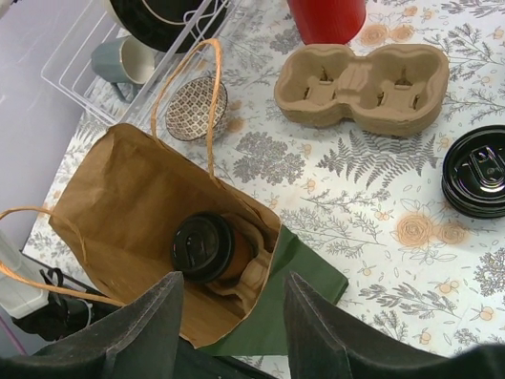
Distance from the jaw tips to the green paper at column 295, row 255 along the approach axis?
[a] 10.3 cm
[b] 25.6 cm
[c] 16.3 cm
a
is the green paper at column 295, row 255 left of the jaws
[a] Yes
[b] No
b
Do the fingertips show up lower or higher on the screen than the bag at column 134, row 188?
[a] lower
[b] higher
a
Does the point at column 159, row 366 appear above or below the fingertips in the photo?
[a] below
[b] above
a
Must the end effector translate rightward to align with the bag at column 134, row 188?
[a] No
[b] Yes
a
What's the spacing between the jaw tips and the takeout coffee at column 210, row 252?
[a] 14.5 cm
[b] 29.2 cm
b
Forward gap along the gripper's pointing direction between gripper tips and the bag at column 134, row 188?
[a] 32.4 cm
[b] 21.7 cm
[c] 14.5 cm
b
